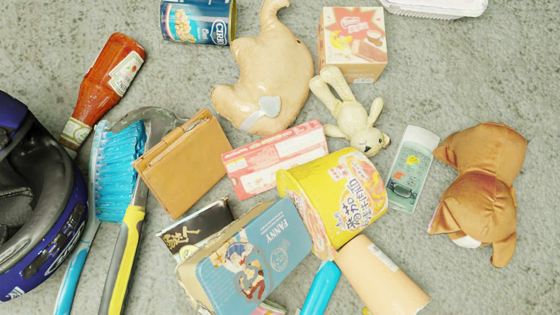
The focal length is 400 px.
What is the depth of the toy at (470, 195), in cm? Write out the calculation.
Endpoints: (507, 126), (492, 265)
Physical size ≈ 20.0 cm
Size in the image = √((507 - 492)² + (265 - 126)²) = 140 px
Distance from the camera = focal length · physical size / size in the image = 400 · 20.0 / 140 = 57.1 cm
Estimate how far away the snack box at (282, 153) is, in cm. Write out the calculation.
Endpoints: (227, 176), (326, 138)
Physical size ≈ 15.6 cm
Size in the image = √((326 - 227)² + (176 - 138)²) = 106 px
Distance from the camera = focal length · physical size / size in the image = 400 · 15.6 / 106 = 58.9 cm
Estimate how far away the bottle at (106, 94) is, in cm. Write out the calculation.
Endpoints: (134, 39), (64, 148)
Physical size ≈ 19.6 cm
Size in the image = √((134 - 64)² + (148 - 39)²) = 130 px
Distance from the camera = focal length · physical size / size in the image = 400 · 19.6 / 130 = 60.3 cm
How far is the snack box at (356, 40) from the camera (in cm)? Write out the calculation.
Endpoints: (352, 6), (352, 83)
Physical size ≈ 12.1 cm
Size in the image = 83 - 6 = 77 px
Distance from the camera = focal length · physical size / size in the image = 400 · 12.1 / 77 = 62.9 cm
